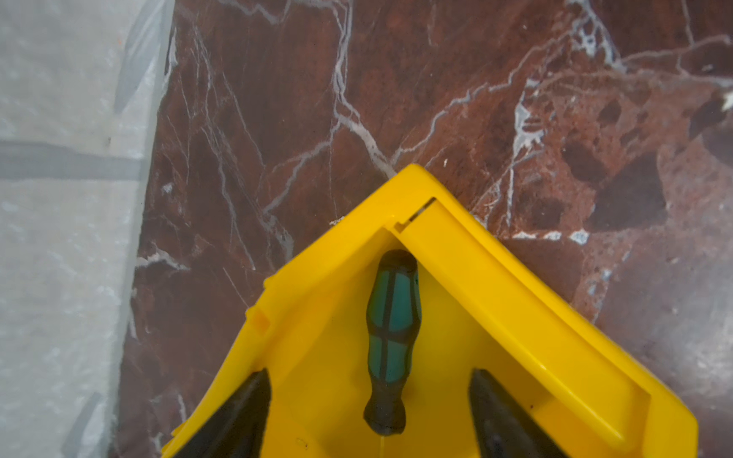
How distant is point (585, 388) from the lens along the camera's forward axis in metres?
0.09

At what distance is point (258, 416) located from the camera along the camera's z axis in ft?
0.31

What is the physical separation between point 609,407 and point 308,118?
0.547 ft

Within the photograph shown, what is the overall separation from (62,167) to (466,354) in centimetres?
29.0

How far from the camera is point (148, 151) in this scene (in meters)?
0.21

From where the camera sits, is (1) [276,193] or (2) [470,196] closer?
(2) [470,196]

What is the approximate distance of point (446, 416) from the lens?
14.9cm

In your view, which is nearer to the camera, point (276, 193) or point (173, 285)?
point (276, 193)

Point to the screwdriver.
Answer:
(393, 324)

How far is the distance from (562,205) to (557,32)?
0.06 metres

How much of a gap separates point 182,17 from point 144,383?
0.28 metres

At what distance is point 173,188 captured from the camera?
8.16 inches

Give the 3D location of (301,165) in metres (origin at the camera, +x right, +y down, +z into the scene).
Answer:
(-0.037, -0.034, 0.163)

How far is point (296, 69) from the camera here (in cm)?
15.5

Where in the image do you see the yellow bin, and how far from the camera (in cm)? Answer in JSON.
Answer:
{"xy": [514, 288], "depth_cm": 9.1}

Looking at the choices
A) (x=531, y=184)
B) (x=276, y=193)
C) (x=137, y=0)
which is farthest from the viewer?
(x=137, y=0)

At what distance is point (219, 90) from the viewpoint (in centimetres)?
17.8

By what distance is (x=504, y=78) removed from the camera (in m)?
0.12

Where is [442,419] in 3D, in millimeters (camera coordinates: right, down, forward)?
(40, 94, 150)
